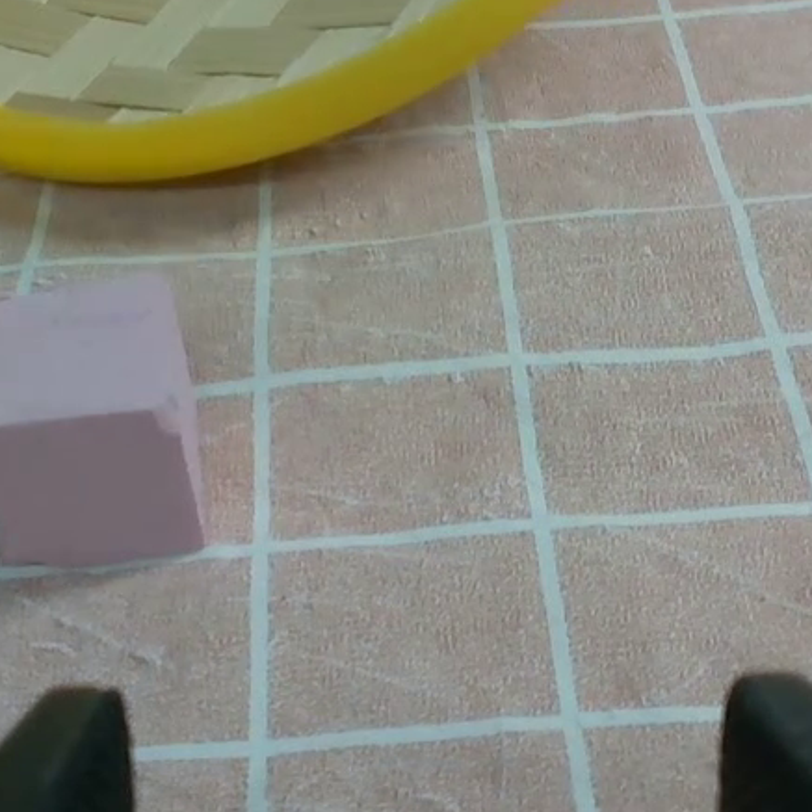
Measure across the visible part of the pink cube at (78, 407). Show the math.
Real size ≈ 4.8 cm
Endpoints: (63, 288), (99, 563)
Size in pixels = √((99 - 63)² + (563 - 288)²) = 277 px
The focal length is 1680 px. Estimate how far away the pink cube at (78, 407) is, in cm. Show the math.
Depth = focal length · real size / size in pixels = 1680 · 4.8 / 277 = 29.1 cm
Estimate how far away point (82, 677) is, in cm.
27.3
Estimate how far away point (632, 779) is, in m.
0.25
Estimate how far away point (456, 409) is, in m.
0.31
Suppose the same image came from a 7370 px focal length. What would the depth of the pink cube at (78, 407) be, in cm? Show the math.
Depth = focal length · real size / size in pixels = 7370 · 4.8 / 277 = 127.7 cm
